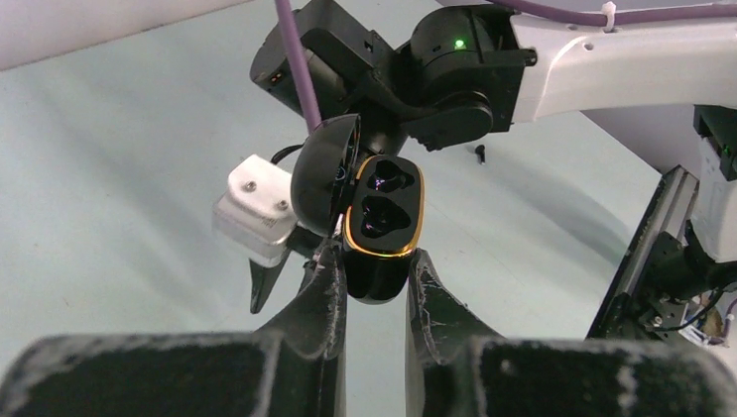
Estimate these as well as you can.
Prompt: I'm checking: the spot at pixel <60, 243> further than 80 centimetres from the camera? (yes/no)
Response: No

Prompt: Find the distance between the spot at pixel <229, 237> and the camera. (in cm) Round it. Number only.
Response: 23

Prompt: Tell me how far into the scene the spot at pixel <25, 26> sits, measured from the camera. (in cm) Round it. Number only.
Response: 50

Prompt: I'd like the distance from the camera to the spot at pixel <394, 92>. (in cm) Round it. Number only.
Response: 28

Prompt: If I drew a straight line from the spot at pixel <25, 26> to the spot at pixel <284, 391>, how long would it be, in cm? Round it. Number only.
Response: 64

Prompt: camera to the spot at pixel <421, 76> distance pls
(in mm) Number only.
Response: 270

